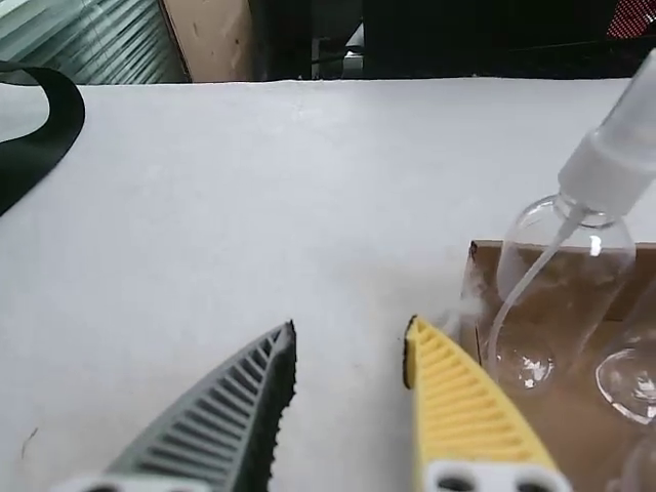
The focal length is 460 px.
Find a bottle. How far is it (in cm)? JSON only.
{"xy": [551, 286], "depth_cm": 17.4}
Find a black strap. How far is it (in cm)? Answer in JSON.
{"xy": [31, 156], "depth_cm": 39.0}
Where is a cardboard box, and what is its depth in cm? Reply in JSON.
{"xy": [586, 435], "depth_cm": 21.6}
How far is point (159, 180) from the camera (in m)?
0.377
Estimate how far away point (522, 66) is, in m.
0.564
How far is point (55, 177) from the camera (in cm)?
38.8
